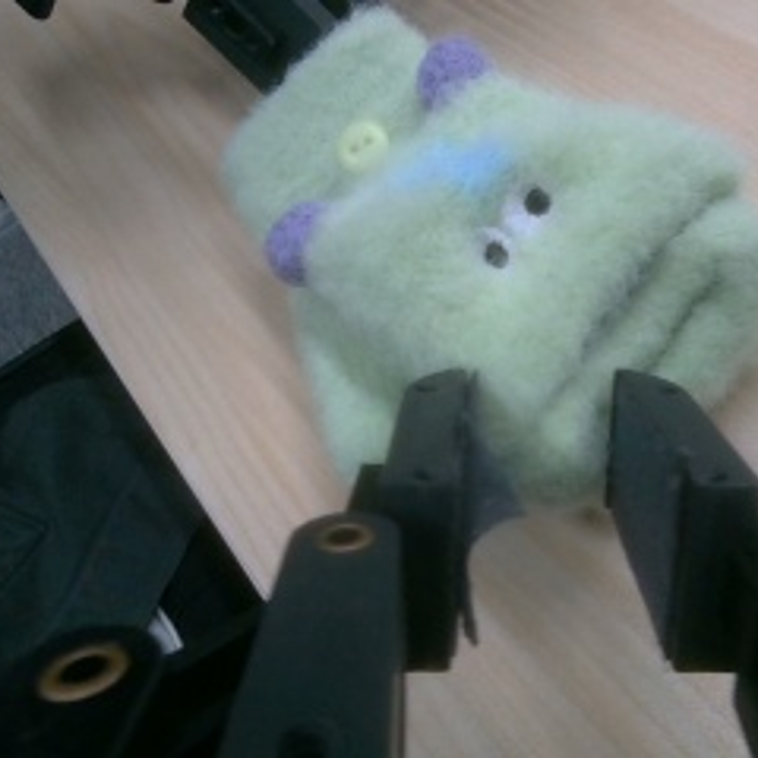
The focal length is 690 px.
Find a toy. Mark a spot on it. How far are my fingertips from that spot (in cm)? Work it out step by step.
Where the fingertips would meet: pixel (529, 419), depth ~ 11.2 cm
Toy: pixel (513, 232), depth ~ 9.4 cm
Forward = object depth - fingertip depth = 9.4 - 11.2 = -1.8 cm
Right of the fingertips ~ -0.4 cm
Down from the fingertips ~ -2.7 cm
Total distance = sqrt(forward**2 + right**2 + down**2) = sqrt((-1.8)**2 + (-0.4)**2 + (-2.7)**2) = 3.3 cm
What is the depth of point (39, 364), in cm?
39.8
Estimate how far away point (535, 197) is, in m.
0.095
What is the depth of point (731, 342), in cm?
10.2
